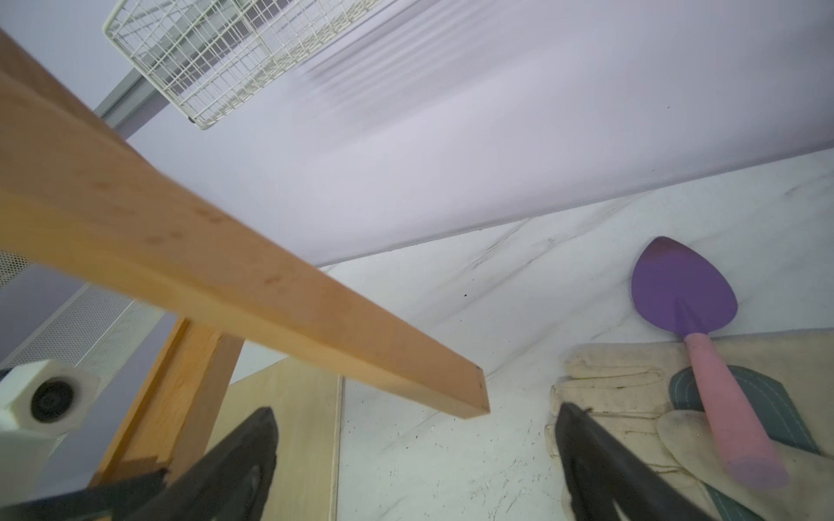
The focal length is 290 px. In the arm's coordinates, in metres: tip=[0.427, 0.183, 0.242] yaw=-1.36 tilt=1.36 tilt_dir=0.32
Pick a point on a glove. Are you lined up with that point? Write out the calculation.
Glove: pixel (609, 393)
Where the gripper would land if lowered vertically: below the image
Error right in the image: about 0.084 m
Error up in the image: about 0.084 m
Image right, in the arm's axes = (cos(yaw), sin(yaw)) = (cos(-1.36), sin(-1.36)) = (0.209, -0.978)
Image up, in the arm's axes = (-sin(yaw), cos(yaw)) = (0.978, 0.209)
Move = error right * image right + error up * image up = 0.084 * (0.209, -0.978) + 0.084 * (0.978, 0.209) = (0.100, -0.065) m
Goal = tip + move = (0.427, 0.183) + (0.100, -0.065) = (0.527, 0.118) m
Length of the move = sqrt(0.100^2 + (-0.065)^2) = 0.119 m
Lined up (within 0.02 m)? 0.119 >= 0.02, so no
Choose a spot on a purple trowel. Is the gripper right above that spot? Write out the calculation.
Purple trowel: pixel (681, 293)
Where the gripper would land if lowered vertically: below the image
Error right in the image: about 0.181 m
Error up in the image: about 0.156 m
Image right, in the arm's axes = (cos(yaw), sin(yaw)) = (cos(-1.36), sin(-1.36)) = (0.209, -0.978)
Image up, in the arm's axes = (-sin(yaw), cos(yaw)) = (0.978, 0.209)
Move = error right * image right + error up * image up = 0.181 * (0.209, -0.978) + 0.156 * (0.978, 0.209) = (0.190, -0.144) m
Goal = tip + move = (0.427, 0.183) + (0.190, -0.144) = (0.617, 0.039) m
Length of the move = sqrt(0.190^2 + (-0.144)^2) = 0.238 m
Lined up (within 0.02 m)? 0.238 >= 0.02, so no
